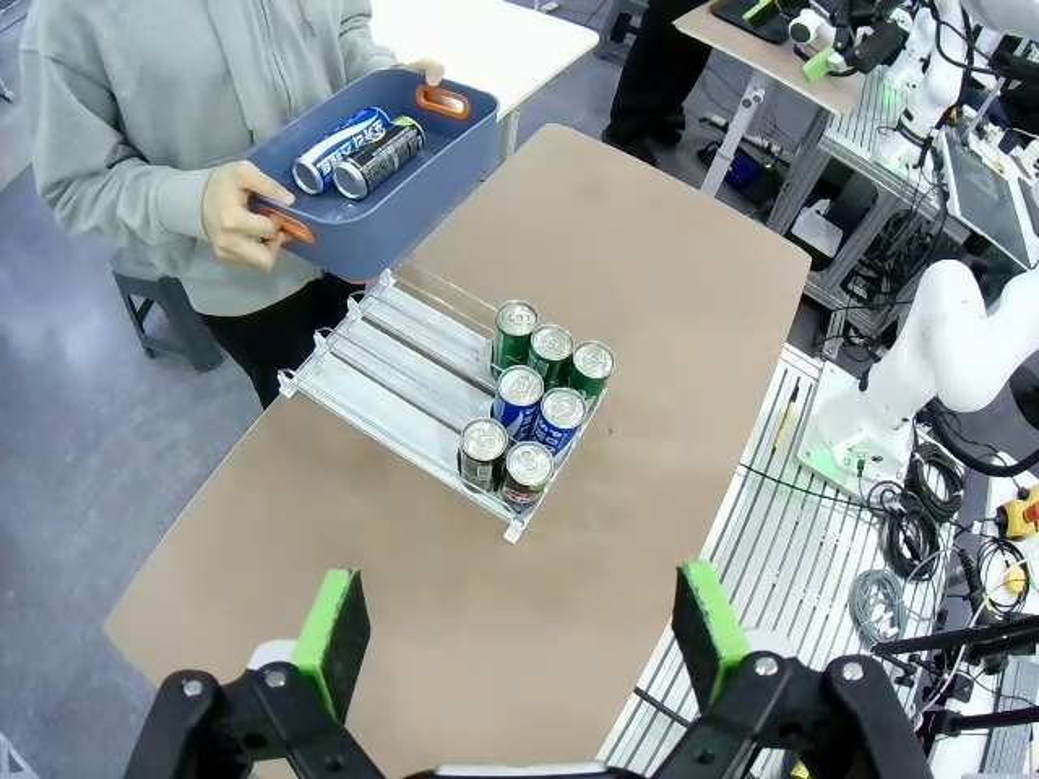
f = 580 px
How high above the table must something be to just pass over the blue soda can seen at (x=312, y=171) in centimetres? 27.3 cm
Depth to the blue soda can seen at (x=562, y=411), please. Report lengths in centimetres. 64.1 cm
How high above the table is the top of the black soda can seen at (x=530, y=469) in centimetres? 12.3 cm
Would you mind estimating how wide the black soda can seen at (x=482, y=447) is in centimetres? 5.1 cm
